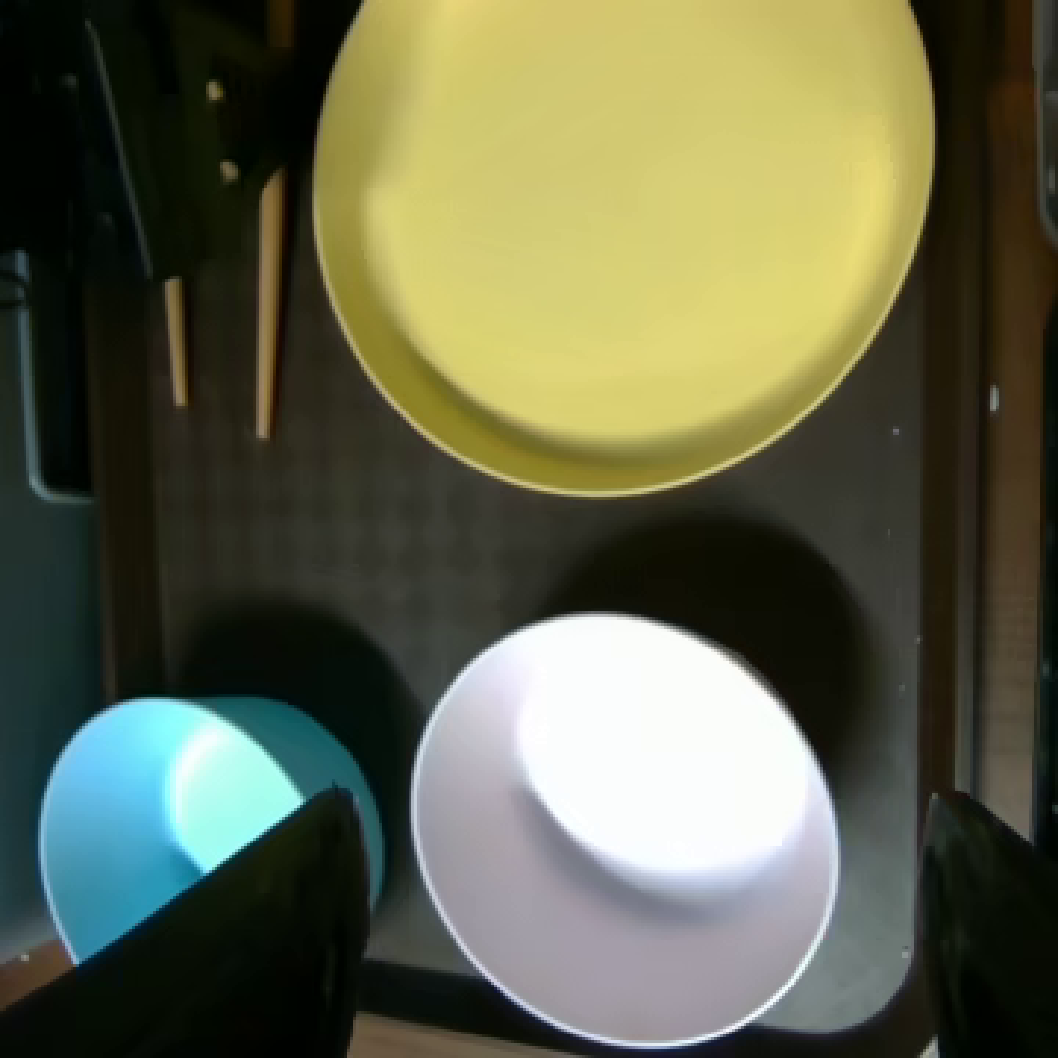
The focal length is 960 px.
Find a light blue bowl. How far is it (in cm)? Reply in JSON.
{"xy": [180, 774], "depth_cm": 35.0}
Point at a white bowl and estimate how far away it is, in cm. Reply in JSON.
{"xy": [624, 821], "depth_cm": 30.2}
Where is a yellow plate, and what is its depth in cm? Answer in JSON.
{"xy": [624, 174], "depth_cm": 28.5}
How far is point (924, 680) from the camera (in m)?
0.271
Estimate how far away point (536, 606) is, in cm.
30.6
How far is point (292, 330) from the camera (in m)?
0.326
